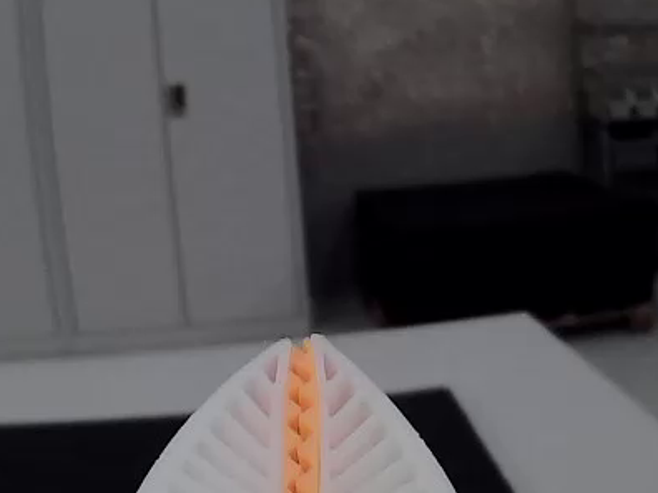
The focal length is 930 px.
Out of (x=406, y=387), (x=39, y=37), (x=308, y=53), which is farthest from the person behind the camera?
(x=308, y=53)

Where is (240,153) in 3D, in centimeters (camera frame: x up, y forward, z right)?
(33.0, 325.9, -31.5)

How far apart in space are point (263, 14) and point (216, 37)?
183 millimetres

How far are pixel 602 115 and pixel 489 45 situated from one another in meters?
0.601

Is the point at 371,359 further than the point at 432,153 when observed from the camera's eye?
No

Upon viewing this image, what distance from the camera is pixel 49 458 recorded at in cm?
80.3

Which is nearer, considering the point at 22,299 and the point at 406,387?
the point at 406,387

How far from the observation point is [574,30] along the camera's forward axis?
400.8 cm

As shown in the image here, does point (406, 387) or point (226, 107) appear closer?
point (406, 387)

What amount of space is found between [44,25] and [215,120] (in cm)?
71.3

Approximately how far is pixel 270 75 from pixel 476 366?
7.640 feet

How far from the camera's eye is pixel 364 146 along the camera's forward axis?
4031 mm

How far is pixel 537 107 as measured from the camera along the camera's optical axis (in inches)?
159.92

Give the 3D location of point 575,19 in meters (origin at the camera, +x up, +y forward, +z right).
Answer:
(1.036, 3.987, 1.146)

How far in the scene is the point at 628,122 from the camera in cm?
383.0

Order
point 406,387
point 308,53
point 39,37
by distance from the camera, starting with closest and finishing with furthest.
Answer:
point 406,387
point 39,37
point 308,53

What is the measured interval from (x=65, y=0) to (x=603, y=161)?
2.336 metres

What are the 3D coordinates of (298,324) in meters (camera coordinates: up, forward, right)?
(-0.289, 3.407, -0.113)

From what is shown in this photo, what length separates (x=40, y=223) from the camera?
324.0 centimetres

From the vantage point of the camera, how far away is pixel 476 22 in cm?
397.1

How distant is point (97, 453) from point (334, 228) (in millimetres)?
3295

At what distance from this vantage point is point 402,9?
154.57 inches

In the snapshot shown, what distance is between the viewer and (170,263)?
332.2 cm
